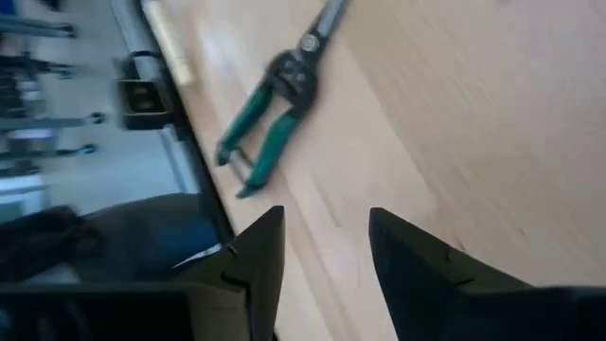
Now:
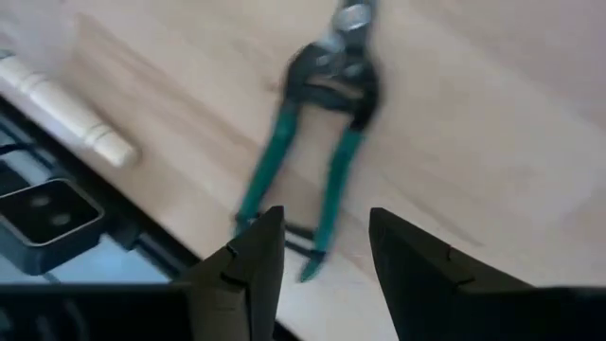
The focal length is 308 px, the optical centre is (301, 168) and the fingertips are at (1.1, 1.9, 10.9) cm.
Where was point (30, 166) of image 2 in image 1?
[150, 68]
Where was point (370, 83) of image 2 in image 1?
[306, 89]
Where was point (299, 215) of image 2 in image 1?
[251, 150]
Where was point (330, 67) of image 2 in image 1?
[292, 70]
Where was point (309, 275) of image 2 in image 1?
[246, 194]
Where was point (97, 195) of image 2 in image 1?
[170, 99]
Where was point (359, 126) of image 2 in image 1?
[296, 114]
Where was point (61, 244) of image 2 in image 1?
[139, 118]
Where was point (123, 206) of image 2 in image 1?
[181, 112]
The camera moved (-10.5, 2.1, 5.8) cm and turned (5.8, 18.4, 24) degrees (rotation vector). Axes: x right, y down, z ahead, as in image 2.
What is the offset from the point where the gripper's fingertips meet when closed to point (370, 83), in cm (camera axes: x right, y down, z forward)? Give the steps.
In image 1: (306, 89)
Lens distortion: small
Corrected for the turn = (306, 89) rotated by (-5.8, -18.4, -24) degrees = (180, 143)
Shift in x = 180 - 370 = -190 px
Pixels from centre = 180 - 301 = -121 px
Depth = (focal length · move right - pixels from centre · move ahead) / shift = (308 · (-10.5) - (-121) · 5.8) / (-190) = (-3234 - (-701.8)) / (-190) = -2532.2 / (-190) = 13.3 cm
Right of the camera = (x - centre x) · depth / focal length = (370 - 301) · 13.3 / 308 = 3.0 cm
Down from the camera = (y - centre y) · depth / focal length = (83 - 168) · 13.3 / 308 = -3.7 cm
From the fingertips = (right, down, depth) - fingertips = (3.0, -3.7, 13.3) - (1.1, 1.9, 10.9) = (1.9, -5.6, 2.4) cm
Between the fingers? no
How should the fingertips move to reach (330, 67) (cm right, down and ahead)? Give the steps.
In image 1: (292, 70)
Lens distortion: small
Corrected for the turn = (292, 70) rotated by (-5.8, -18.4, -24) degrees = (157, 130)
Shift in x = 157 - 330 = -173 px
Pixels from centre = 157 - 301 = -144 px
Depth = (focal length · move right - pixels from centre · move ahead) / shift = (308 · (-10.5) - (-144) · 5.8) / (-173) = (-3234 - (-835.2)) / (-173) = -2398.8 / (-173) = 13.9 cm
Right of the camera = (x - centre x) · depth / focal length = (330 - 301) · 13.9 / 308 = 1.3 cm
Down from the camera = (y - centre y) · depth / focal length = (67 - 168) · 13.9 / 308 = -4.6 cm
From the fingertips = (right, down, depth) - fingertips = (1.3, -4.6, 13.9) - (1.1, 1.9, 10.9) = (0.2, -6.5, 3.0) cm
Between the fingers? no
